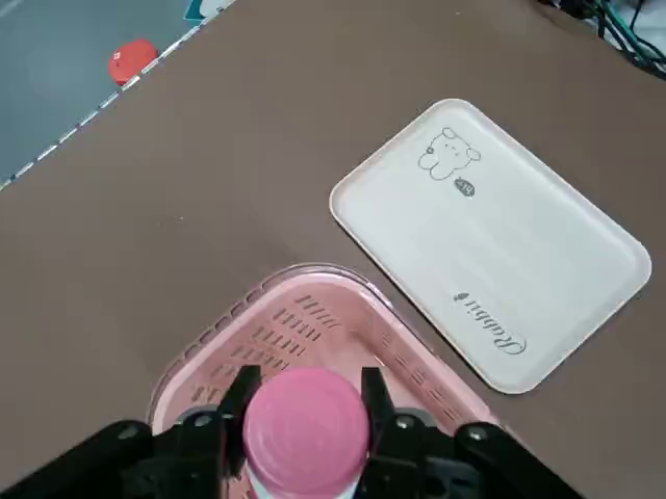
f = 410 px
The surface at column 160, row 131 — depth? Maybe 56.1 cm.
closer to camera: the surface at column 223, row 193 or the surface at column 327, row 395? Closer: the surface at column 327, row 395
Distance of the surface at column 417, row 31 from camera < 27 cm? Yes or no? no
need distance the surface at column 494, row 242 to the surface at column 195, row 358 roughly 33.6 cm
Distance from the surface at column 481, row 184 to the surface at column 223, row 193? About 31.9 cm.
please estimate depth for the surface at column 481, row 184 Its depth is about 47.4 cm.
How much distance separates the camera from the surface at column 195, row 358? I'd say 28.6 cm.
